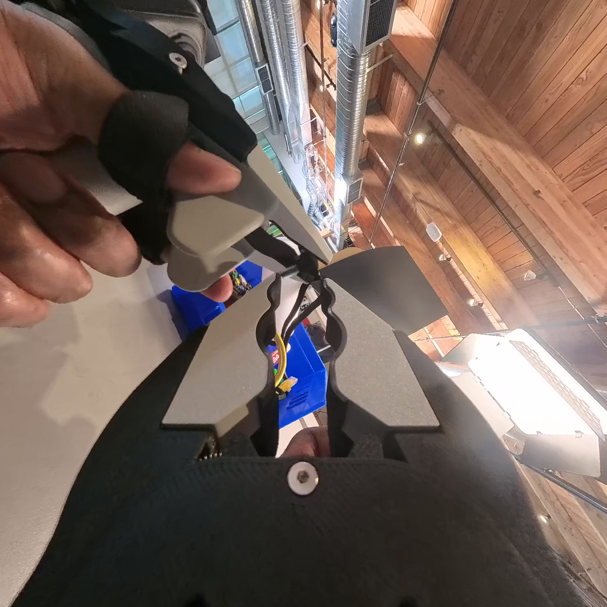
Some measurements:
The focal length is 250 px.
**Guess how far the surface at (68, 236) is from the lens. (in centimeters) Roughly is fine. Answer in JSON.**
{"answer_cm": 9}

**Which of the knob near (305, 269) and the lamp panel near (525, 394) is the camera farther from? Answer in JSON.**
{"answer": "lamp panel"}

**the depth at the surface at (454, 151), in centimeters? Roughly is fine. Answer in JSON.**
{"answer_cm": 307}

**Is the surface at (284, 415) less than 20 cm out from the lens? Answer in JSON.**
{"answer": false}

**How much distance separates the camera from the surface at (581, 13), in centimeters? Roughly is fine. Answer in JSON.**
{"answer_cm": 164}

**For this image, determine the depth of the surface at (354, 377). (in centimeters) Roughly is fine. Answer in JSON.**
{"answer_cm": 8}

**Estimate the distance from the camera to the surface at (87, 256). (in centimeters) Roughly is fine. Answer in JSON.**
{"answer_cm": 10}

**depth from camera for the surface at (548, 175)
(in centimeters) Roughly is fine. Answer in JSON.**
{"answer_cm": 222}

